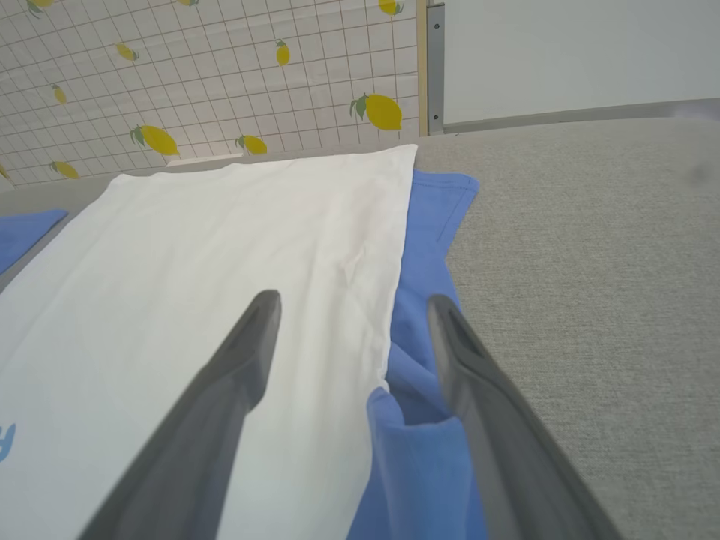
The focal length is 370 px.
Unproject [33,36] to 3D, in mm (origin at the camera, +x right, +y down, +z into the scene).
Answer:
(-738, -530, 766)

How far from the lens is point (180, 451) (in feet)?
0.201

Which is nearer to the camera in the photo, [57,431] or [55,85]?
[57,431]

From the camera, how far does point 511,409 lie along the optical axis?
74 mm

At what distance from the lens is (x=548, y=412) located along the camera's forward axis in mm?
180

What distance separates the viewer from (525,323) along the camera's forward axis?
215 mm

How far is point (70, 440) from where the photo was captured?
7.80 inches

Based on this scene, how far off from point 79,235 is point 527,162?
0.427 m

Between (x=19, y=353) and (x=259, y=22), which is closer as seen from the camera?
(x=19, y=353)

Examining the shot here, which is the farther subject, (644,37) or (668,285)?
(644,37)

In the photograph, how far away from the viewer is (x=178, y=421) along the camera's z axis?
65 mm

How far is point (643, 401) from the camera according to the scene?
0.180m

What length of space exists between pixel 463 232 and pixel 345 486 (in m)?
0.184

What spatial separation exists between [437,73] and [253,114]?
0.439m

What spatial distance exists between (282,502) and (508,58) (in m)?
1.058

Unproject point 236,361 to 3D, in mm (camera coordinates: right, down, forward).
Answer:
(-27, 20, 81)

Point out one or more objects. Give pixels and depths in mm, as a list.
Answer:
- garment (259, 260): 279 mm

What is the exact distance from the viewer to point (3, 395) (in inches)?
8.77
